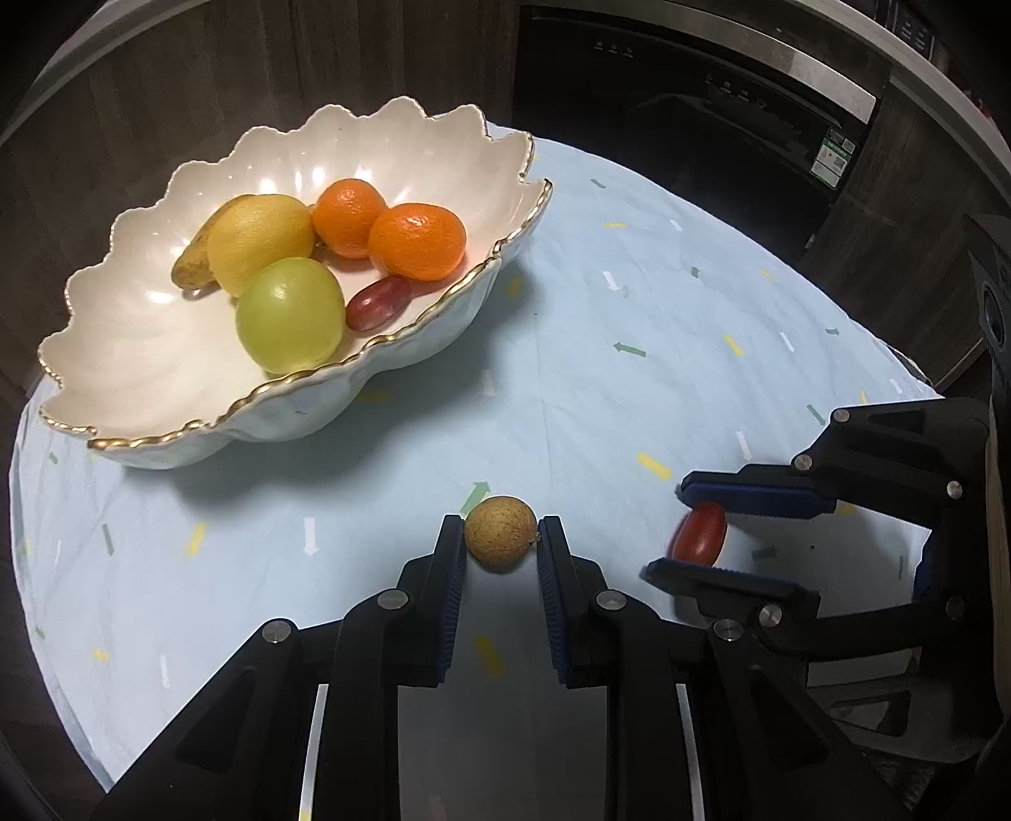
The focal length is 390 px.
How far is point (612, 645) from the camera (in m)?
0.07
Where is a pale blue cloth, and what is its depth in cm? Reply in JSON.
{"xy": [531, 406], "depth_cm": 15.8}
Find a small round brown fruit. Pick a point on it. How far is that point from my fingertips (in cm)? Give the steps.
Where the fingertips would meet: pixel (500, 530), depth ≈ 13.1 cm
Small round brown fruit: pixel (500, 528), depth ≈ 11.0 cm
Ahead = object depth − fingertip depth = 11.0 − 13.1 = -2.1 cm
Right of the fingertips ≈ 0.0 cm
Down from the fingertips ≈ -0.6 cm
Total distance = √(ahead² + right² + down²) = √((-2.1)² + 0.0² + (-0.6)²) = 2.2 cm
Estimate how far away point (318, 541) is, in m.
0.12
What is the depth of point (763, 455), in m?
0.15
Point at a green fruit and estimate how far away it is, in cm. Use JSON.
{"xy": [289, 314], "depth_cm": 12.3}
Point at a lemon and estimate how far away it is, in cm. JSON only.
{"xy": [265, 229], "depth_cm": 14.2}
